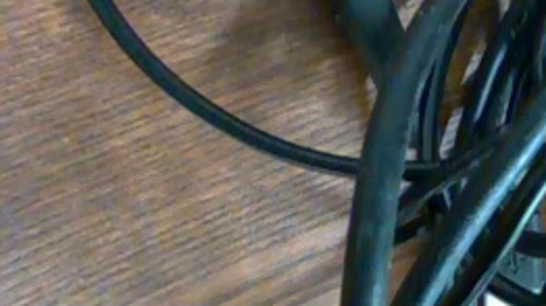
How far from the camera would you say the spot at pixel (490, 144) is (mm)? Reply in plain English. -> The distance from the camera to the spot at pixel (490, 144) is 119 mm.
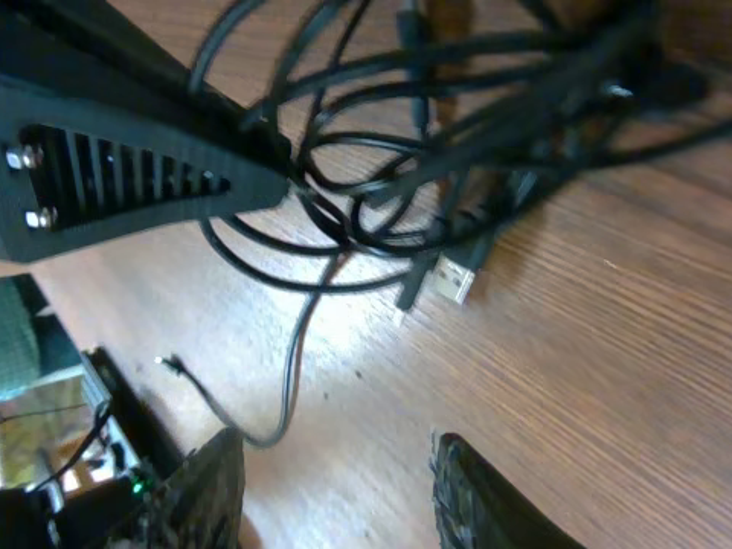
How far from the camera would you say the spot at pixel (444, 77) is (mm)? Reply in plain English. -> The distance from the camera to the spot at pixel (444, 77) is 170 mm.
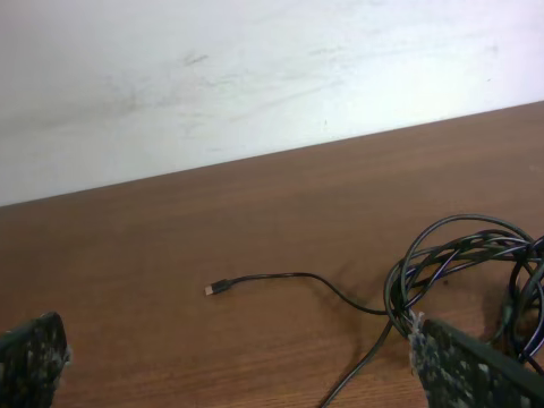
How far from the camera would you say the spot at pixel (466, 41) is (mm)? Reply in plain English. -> The distance from the camera to the spot at pixel (466, 41) is 572 mm.
